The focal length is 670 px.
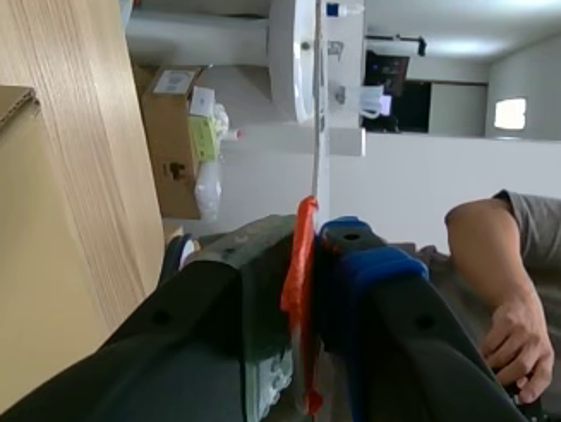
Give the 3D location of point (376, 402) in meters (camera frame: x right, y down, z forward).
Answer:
(0.014, 0.028, 0.098)

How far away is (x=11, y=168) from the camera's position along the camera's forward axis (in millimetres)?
161

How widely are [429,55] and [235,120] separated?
726mm

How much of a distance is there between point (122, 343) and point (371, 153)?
223.4 centimetres

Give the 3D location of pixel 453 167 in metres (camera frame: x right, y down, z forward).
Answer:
(0.591, -0.150, 2.243)

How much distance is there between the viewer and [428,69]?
93.10 inches

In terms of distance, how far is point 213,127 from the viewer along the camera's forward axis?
2.057 metres

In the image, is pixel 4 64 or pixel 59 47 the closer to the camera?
pixel 4 64

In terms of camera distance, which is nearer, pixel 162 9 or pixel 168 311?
pixel 168 311

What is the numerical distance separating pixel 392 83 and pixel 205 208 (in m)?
0.792

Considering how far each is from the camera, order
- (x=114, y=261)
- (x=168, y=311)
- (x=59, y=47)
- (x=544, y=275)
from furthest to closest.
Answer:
(x=544, y=275) → (x=114, y=261) → (x=59, y=47) → (x=168, y=311)

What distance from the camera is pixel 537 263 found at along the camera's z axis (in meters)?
0.924

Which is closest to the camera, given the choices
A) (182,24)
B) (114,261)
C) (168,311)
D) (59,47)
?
(168,311)

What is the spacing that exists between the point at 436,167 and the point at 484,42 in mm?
485

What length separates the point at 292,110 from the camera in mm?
2109

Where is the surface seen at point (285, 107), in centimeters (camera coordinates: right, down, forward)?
(2.0, -32.3, 212.0)

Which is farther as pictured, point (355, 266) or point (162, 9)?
point (162, 9)

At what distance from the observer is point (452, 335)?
87 millimetres

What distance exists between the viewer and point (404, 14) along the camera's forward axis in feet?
7.643

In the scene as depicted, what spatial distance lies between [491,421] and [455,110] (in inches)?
94.76

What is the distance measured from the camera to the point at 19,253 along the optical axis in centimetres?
16.8

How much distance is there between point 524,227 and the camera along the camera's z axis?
90.0 centimetres

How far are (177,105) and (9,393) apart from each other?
1.876 m
